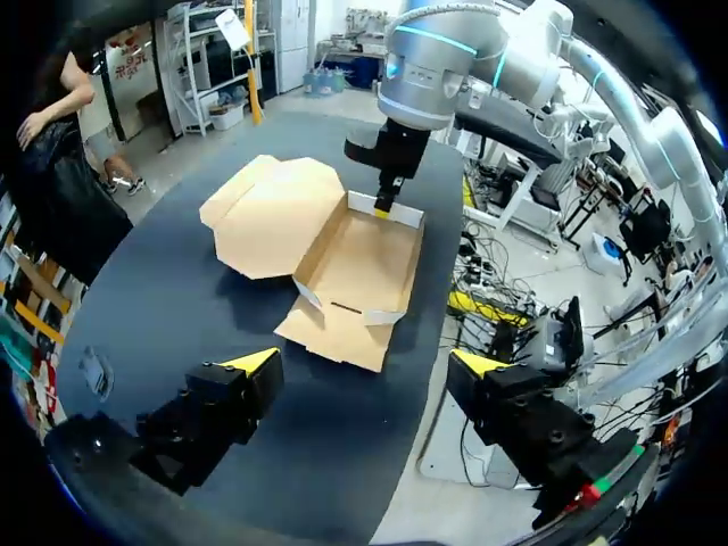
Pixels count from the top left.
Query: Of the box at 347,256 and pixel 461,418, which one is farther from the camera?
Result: Pixel 461,418 sits farther back.
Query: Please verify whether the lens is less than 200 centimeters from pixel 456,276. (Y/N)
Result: Y
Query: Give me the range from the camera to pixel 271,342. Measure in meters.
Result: It's about 0.284 meters away.
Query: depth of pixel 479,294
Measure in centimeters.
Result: About 120.5 centimeters from the camera.
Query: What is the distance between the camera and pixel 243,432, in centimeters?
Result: The depth is 6.6 centimeters.
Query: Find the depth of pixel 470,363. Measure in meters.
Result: Estimated at 0.092 meters.
